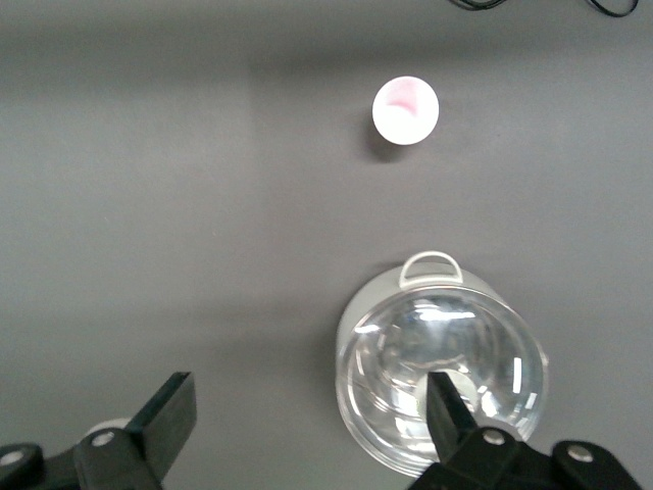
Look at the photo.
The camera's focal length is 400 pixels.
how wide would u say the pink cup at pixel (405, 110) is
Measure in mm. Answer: 81mm
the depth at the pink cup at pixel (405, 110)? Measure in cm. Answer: 53.2cm
